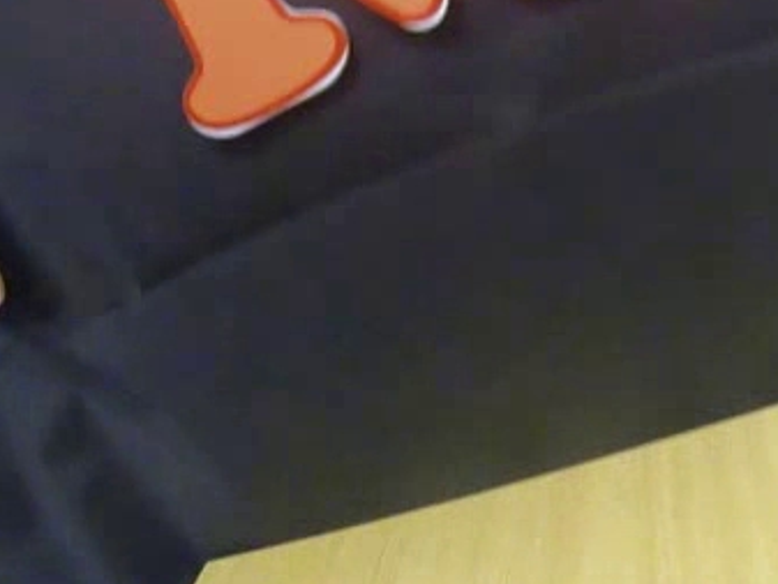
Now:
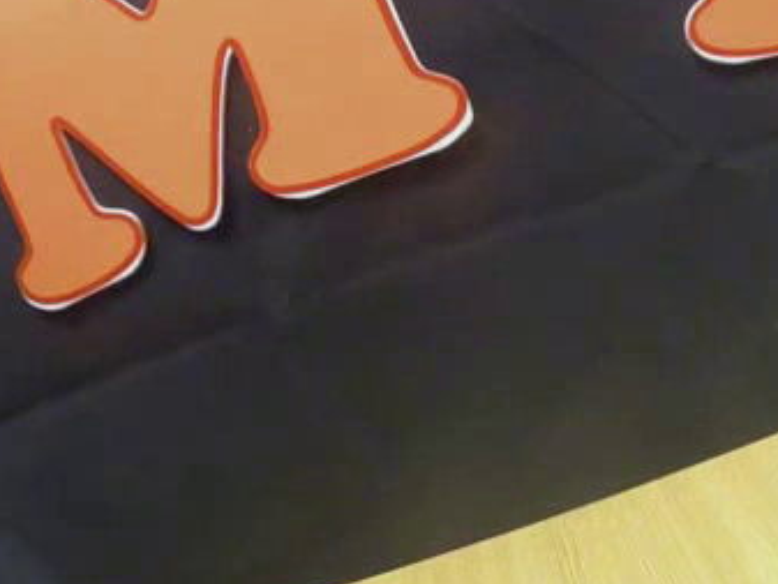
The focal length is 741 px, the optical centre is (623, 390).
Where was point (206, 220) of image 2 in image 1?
[428, 16]
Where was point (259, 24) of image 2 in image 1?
out of view
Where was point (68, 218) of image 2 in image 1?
[250, 27]
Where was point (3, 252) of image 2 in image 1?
[166, 77]
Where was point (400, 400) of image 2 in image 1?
[660, 243]
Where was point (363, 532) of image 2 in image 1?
[596, 405]
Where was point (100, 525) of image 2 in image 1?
[274, 394]
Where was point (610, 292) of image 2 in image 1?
out of view
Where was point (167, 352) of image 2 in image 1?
[372, 180]
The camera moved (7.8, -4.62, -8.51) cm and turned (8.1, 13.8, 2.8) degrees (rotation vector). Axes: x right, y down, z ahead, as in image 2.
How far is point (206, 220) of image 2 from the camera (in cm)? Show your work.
Same point in image 1: (428, 16)
Lens distortion: too large to triangulate
Depth ≈ 43.3 cm
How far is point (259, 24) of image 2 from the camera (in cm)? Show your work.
Same point in image 1: out of view, so can't triangulate
Depth ≈ 37.8 cm
